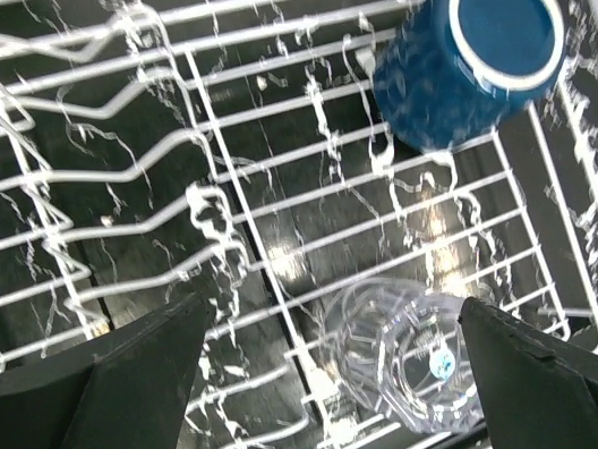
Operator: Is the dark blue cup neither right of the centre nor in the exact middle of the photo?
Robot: no
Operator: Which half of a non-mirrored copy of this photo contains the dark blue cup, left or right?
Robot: right
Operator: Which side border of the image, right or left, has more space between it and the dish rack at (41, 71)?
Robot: right
